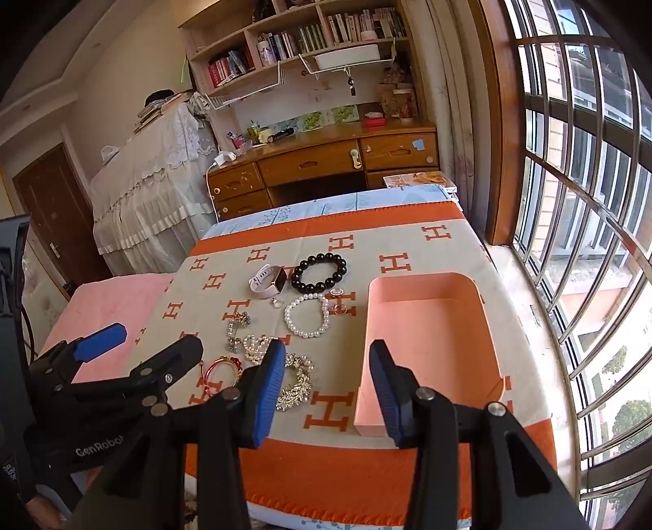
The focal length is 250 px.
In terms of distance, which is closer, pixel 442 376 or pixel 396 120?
pixel 442 376

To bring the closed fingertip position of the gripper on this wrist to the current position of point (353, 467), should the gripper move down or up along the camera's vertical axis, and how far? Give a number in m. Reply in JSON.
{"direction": "down", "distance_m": 0.139}

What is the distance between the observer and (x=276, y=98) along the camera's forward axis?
49.73 inches

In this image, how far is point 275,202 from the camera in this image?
124.5 centimetres

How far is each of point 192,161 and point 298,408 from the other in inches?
57.98

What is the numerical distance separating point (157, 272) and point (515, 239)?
2.16 m

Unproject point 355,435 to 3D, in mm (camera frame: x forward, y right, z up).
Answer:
(212, 29, -152)

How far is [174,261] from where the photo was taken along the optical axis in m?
1.50

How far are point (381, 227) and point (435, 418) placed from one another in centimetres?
42.9

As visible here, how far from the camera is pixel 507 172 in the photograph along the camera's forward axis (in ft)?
2.07

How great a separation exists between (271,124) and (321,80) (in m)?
0.45

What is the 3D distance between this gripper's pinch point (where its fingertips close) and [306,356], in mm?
175

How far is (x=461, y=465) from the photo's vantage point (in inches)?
6.17

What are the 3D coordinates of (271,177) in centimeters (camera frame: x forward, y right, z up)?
(113.3, -27.0, 50.7)

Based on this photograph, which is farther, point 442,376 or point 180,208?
point 180,208

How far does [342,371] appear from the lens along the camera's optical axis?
0.887 ft

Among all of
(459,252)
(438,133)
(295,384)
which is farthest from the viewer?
(438,133)

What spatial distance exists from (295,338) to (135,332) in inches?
26.38

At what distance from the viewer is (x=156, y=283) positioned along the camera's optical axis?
82.3cm

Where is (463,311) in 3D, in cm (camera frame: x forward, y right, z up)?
(27.3, 16.9, -3.7)

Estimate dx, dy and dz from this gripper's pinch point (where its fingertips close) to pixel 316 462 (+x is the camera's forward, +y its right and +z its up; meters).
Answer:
(0.069, -0.011, -0.141)

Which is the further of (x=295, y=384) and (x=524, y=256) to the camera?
(x=524, y=256)

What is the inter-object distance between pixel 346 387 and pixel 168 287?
0.49 meters

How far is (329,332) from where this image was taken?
0.32m

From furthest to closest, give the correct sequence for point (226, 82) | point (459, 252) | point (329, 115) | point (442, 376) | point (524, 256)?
1. point (329, 115)
2. point (226, 82)
3. point (524, 256)
4. point (459, 252)
5. point (442, 376)

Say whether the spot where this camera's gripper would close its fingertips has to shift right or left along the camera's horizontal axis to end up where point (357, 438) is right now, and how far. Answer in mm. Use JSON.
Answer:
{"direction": "right", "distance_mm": 29}

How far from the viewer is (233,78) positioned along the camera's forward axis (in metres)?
1.00
